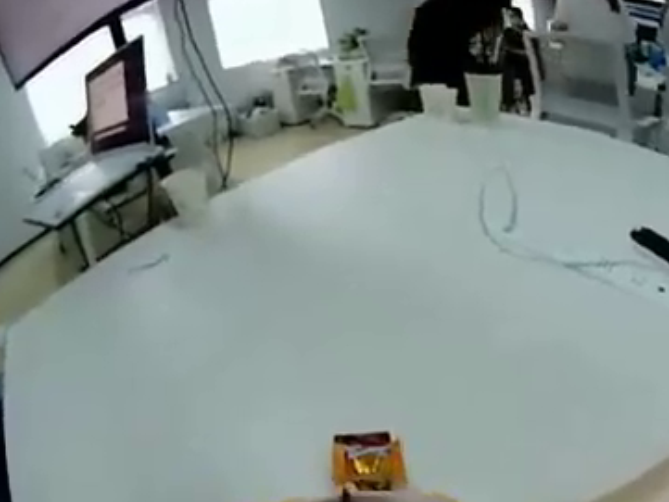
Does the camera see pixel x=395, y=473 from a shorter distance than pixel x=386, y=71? yep
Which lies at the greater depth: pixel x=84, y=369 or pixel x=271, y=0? pixel x=271, y=0
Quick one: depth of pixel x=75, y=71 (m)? 3.15 m
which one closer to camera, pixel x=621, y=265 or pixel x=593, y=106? pixel x=621, y=265
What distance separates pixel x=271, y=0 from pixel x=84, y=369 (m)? 5.18 m
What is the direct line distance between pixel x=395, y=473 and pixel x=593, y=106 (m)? 1.66 m
